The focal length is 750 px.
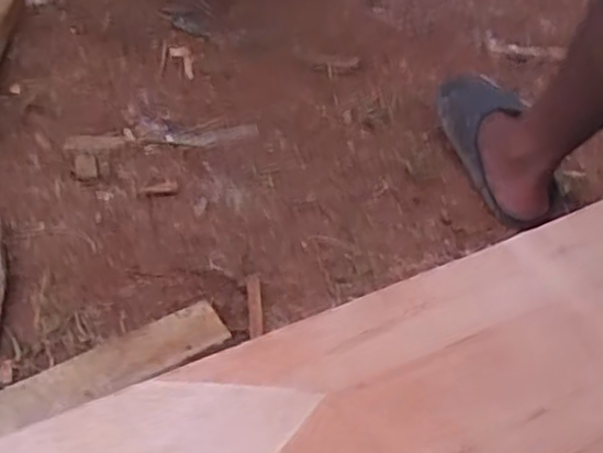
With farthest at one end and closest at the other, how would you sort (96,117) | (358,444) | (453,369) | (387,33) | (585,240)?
(387,33) → (96,117) → (585,240) → (453,369) → (358,444)

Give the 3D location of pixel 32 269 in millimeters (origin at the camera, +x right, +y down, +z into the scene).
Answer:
(-290, 47, 812)

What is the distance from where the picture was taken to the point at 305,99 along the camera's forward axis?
3.649 feet

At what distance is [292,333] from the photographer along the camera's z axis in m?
0.48

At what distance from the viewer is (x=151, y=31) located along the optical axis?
1187 millimetres

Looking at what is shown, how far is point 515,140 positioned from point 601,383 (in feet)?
1.37

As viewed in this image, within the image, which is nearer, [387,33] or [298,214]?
[298,214]

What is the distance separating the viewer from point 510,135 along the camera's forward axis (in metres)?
0.86

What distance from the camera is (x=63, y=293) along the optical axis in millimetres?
767

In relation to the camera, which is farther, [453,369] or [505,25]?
[505,25]

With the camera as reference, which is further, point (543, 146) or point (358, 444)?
point (543, 146)

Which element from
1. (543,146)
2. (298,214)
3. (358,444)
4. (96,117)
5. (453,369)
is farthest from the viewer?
(96,117)

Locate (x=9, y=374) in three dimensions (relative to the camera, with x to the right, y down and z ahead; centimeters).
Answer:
(-27.5, 13.9, 71.1)

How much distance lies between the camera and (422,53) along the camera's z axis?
1.18m

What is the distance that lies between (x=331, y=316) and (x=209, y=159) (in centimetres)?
51.4

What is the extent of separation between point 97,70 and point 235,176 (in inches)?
11.59

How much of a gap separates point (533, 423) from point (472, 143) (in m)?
0.56

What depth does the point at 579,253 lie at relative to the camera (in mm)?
564

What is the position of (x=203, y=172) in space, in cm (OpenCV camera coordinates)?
(-12.2, -6.8, 93.9)

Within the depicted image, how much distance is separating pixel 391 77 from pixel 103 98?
42.0cm

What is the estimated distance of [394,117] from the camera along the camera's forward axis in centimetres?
106.4

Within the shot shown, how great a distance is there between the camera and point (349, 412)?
0.45 metres

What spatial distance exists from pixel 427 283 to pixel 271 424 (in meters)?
0.16
